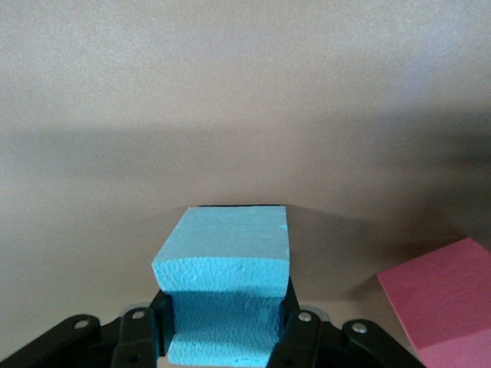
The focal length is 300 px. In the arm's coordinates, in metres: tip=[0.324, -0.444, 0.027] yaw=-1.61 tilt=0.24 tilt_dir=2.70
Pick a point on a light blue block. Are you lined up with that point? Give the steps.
Light blue block: pixel (226, 287)
Spot straight below the gripper: (229, 299)
Gap right in the image ≈ 0.005 m
Gap up in the image ≈ 0.030 m
Image right, in the arm's axes = (cos(yaw), sin(yaw)) = (cos(-1.61), sin(-1.61)) = (-0.039, -0.999)
Image up, in the arm's axes = (-sin(yaw), cos(yaw)) = (0.999, -0.039)
Move = gap right × image right + gap up × image up = 0.005 × (-0.039, -0.999) + 0.030 × (0.999, -0.039) = (0.030, -0.006) m
Target = tip + move = (0.324, -0.444) + (0.030, -0.006) = (0.354, -0.450) m
Length of the move = √(0.030² + (-0.006)²) = 0.031 m
Lined up (within 0.02 m)? 0.031 ≥ 0.02, so no
